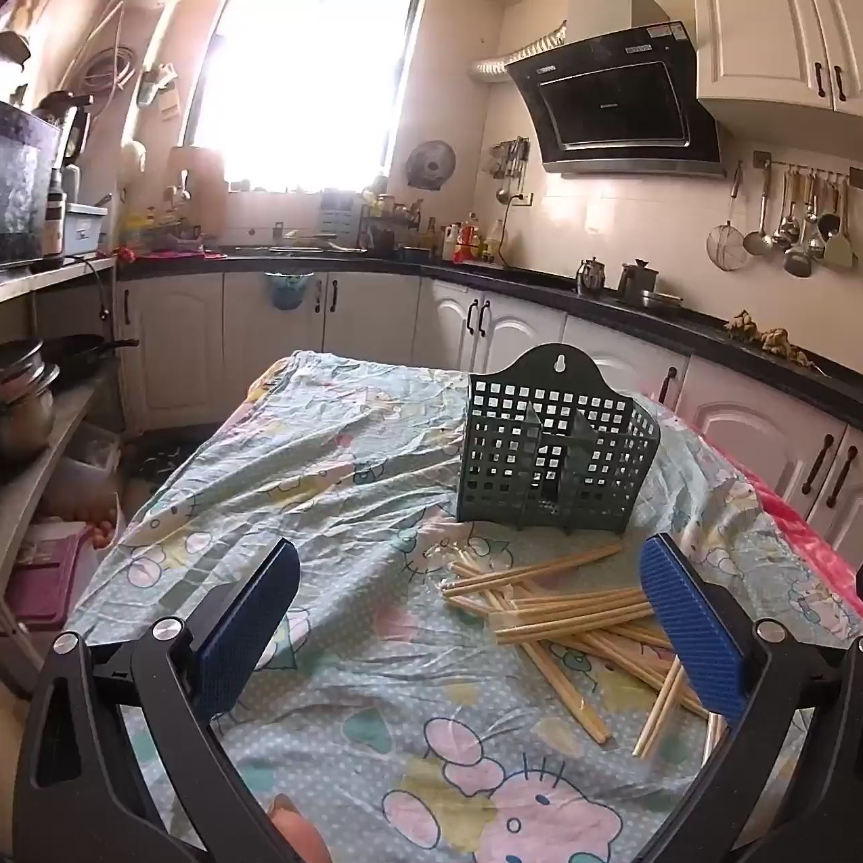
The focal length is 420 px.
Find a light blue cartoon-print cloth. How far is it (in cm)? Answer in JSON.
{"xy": [424, 744], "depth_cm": 17.8}
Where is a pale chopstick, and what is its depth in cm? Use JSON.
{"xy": [480, 581], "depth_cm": 27.9}
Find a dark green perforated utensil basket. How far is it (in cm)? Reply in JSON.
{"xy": [559, 450], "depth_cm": 36.8}
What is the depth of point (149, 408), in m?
1.250
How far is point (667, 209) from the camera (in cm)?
126.8
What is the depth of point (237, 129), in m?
1.405
